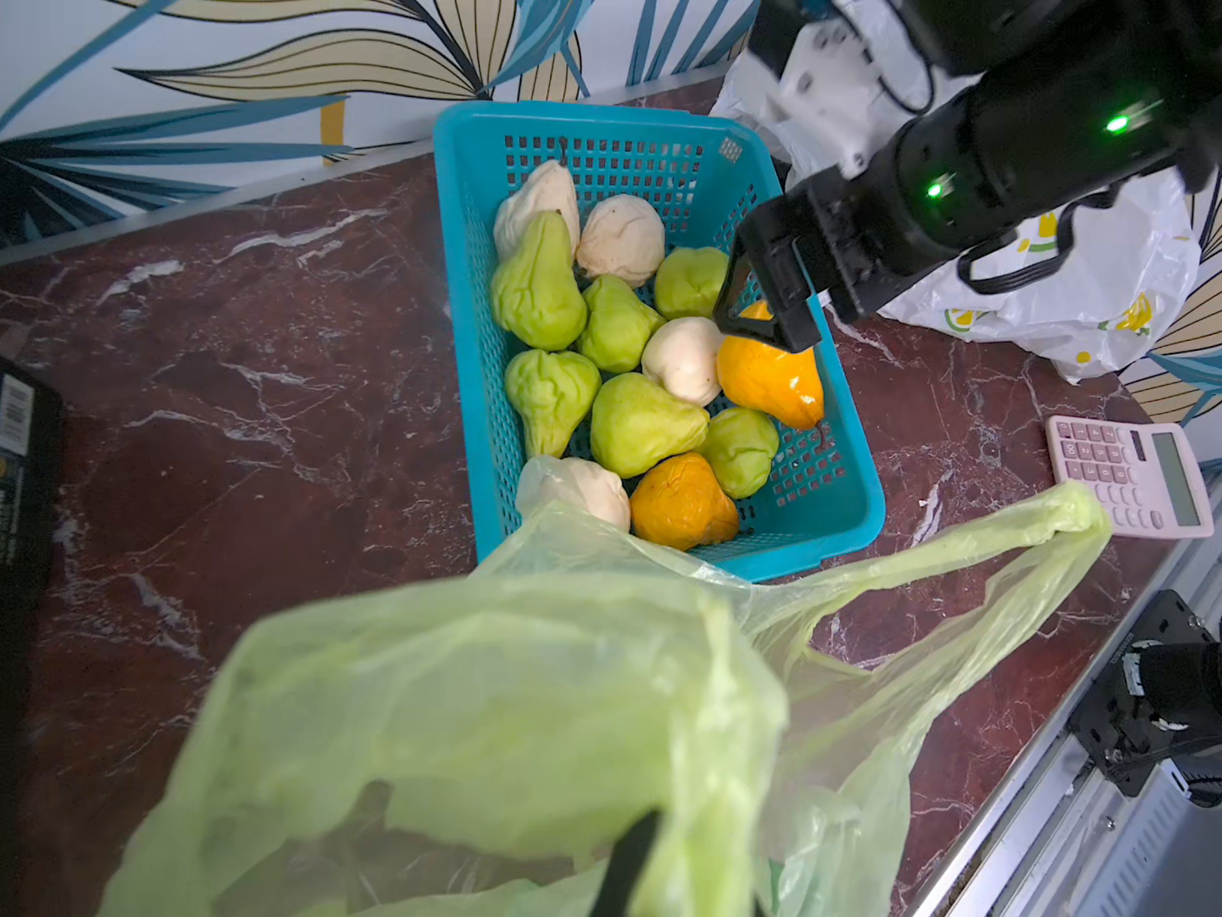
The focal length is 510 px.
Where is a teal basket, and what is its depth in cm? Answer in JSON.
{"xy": [692, 163], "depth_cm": 44.9}
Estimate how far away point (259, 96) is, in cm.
40.3
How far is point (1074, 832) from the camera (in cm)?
42.0
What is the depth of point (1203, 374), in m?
0.598
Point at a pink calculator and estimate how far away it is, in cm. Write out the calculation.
Position in the image: (1135, 463)
Opposite edges: (1055, 473), (1203, 483)
Size in pixels = √((1203 - 1055)² + (483 - 473)²) = 148 px
Actual size ≈ 15.8 cm
Depth = focal length · actual size / size in pixels = 510 · 15.8 / 148 = 54.4 cm
